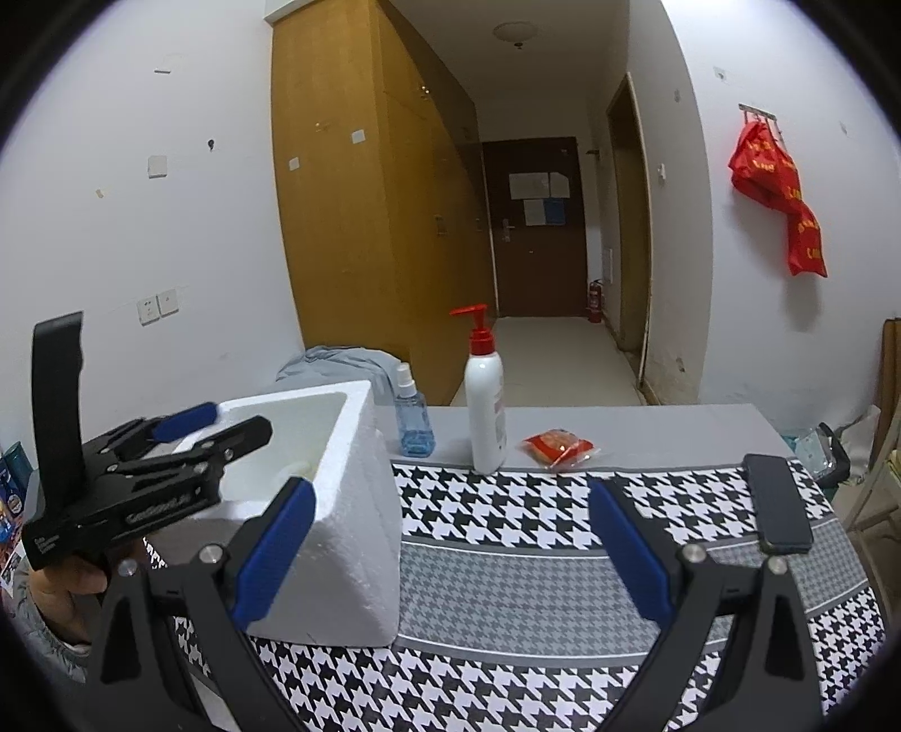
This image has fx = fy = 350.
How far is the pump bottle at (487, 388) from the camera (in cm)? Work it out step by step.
True size ~ 4.4 cm
Edge pixels: (465, 392), (503, 386)
Apparent size = sqrt((503 - 465)**2 + (392 - 386)**2) = 38 px
Distance from the camera = focal length * true size / apparent size = 350 * 4.4 / 38 = 40.5 cm
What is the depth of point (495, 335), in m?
3.41
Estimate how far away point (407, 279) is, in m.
1.54
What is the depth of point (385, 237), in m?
1.34
